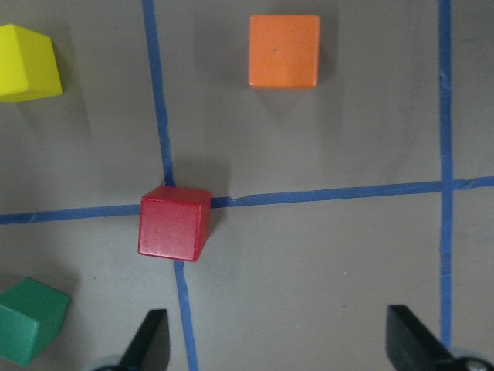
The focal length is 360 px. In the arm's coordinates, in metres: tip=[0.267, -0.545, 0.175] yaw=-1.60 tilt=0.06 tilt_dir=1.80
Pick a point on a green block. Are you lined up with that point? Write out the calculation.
Green block: at (33, 308)
Spot straight below the gripper: (273, 226)
Error right in the image: about -0.220 m
Error up in the image: about -0.067 m
Image right, in the arm's axes = (cos(yaw), sin(yaw)) = (cos(-1.60), sin(-1.60)) = (-0.029, -1.000)
Image up, in the arm's axes = (-sin(yaw), cos(yaw)) = (1.000, -0.029)
Move = error right * image right + error up * image up = -0.220 * (-0.029, -1.000) + (-0.067) * (1.000, -0.029) = (-0.061, 0.222) m
Goal = tip + move = (0.267, -0.545) + (-0.061, 0.222) = (0.206, -0.323) m
Distance to move = sqrt((-0.061)^2 + 0.222^2) = 0.230 m
Lined up (within 0.02 m)? 0.230 >= 0.02, so no
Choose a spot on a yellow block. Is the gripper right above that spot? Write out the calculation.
Yellow block: at (29, 77)
Spot straight below the gripper: (273, 226)
Error right in the image: about -0.188 m
Error up in the image: about 0.133 m
Image right, in the arm's axes = (cos(yaw), sin(yaw)) = (cos(-1.60), sin(-1.60)) = (-0.029, -1.000)
Image up, in the arm's axes = (-sin(yaw), cos(yaw)) = (1.000, -0.029)
Move = error right * image right + error up * image up = -0.188 * (-0.029, -1.000) + 0.133 * (1.000, -0.029) = (0.138, 0.184) m
Goal = tip + move = (0.267, -0.545) + (0.138, 0.184) = (0.405, -0.361) m
Distance to move = sqrt(0.138^2 + 0.184^2) = 0.230 m
Lined up (within 0.02 m)? 0.230 >= 0.02, so no
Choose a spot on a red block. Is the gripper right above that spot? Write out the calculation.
Red block: at (174, 226)
Spot straight below the gripper: (273, 226)
Error right in the image: about -0.079 m
Error up in the image: about 0.014 m
Image right, in the arm's axes = (cos(yaw), sin(yaw)) = (cos(-1.60), sin(-1.60)) = (-0.029, -1.000)
Image up, in the arm's axes = (-sin(yaw), cos(yaw)) = (1.000, -0.029)
Move = error right * image right + error up * image up = -0.079 * (-0.029, -1.000) + 0.014 * (1.000, -0.029) = (0.016, 0.079) m
Goal = tip + move = (0.267, -0.545) + (0.016, 0.079) = (0.283, -0.466) m
Distance to move = sqrt(0.016^2 + 0.079^2) = 0.081 m
Lined up (within 0.02 m)? 0.081 >= 0.02, so no
